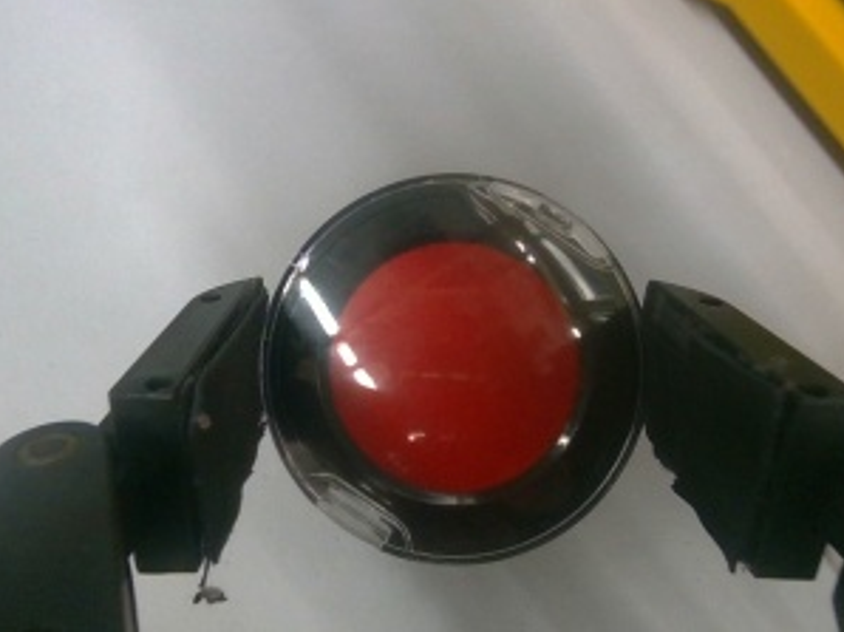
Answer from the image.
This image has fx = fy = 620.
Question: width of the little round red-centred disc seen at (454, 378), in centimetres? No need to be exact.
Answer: 3 centimeters

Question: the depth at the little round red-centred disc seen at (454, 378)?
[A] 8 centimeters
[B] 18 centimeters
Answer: [A]

